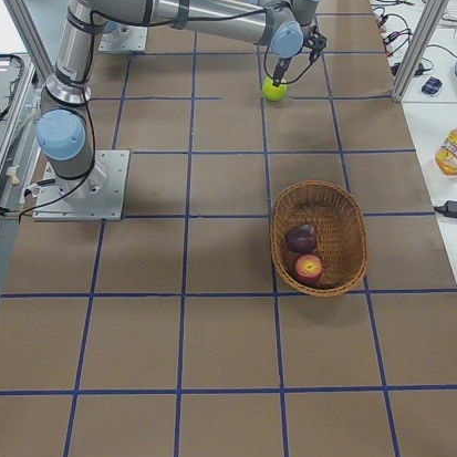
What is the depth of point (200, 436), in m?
0.898
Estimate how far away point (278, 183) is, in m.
1.239
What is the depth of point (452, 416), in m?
0.913
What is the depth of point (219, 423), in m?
0.910
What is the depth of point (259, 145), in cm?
131.2
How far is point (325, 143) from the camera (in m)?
1.315
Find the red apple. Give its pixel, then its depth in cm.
(309, 268), 100.9 cm
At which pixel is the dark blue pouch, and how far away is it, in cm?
(433, 85), 152.1 cm
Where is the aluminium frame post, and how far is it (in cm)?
(430, 26), 117.4 cm
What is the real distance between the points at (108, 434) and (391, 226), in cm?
90.0
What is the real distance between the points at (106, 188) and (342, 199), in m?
0.681
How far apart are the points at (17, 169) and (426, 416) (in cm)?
224.8
